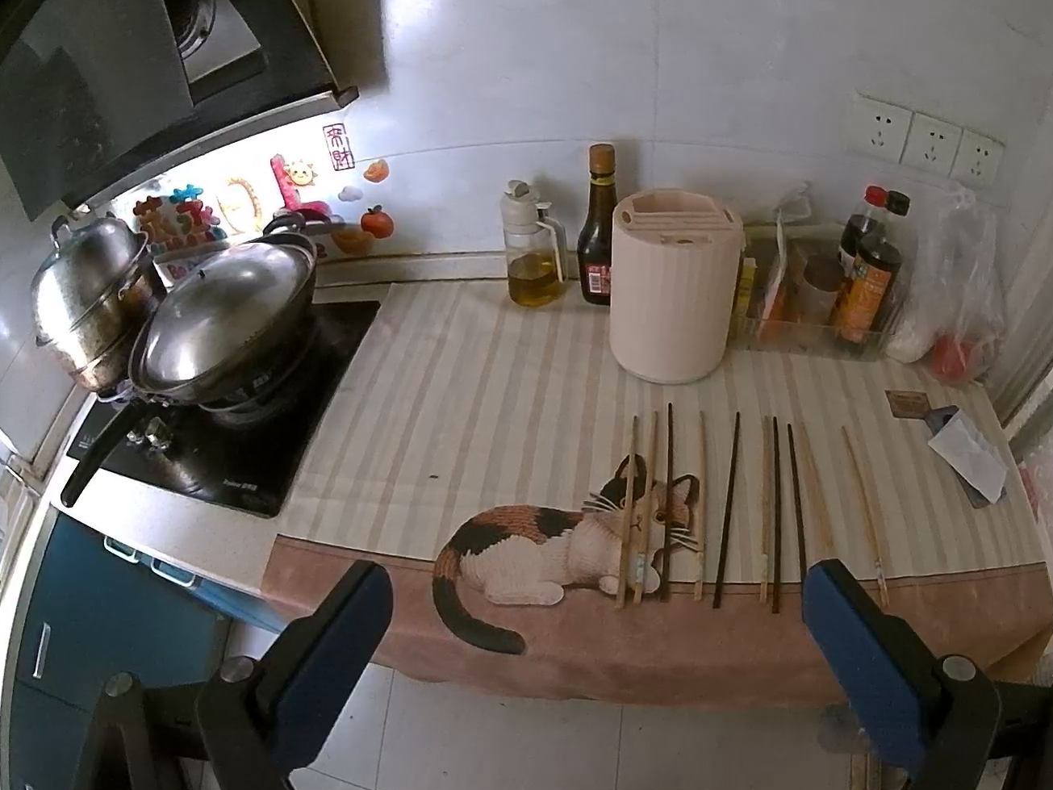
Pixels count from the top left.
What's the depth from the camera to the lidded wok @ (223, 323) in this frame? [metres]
0.514 metres.
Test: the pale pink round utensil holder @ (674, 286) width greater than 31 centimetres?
No.
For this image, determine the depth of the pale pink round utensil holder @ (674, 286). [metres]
0.510 metres.
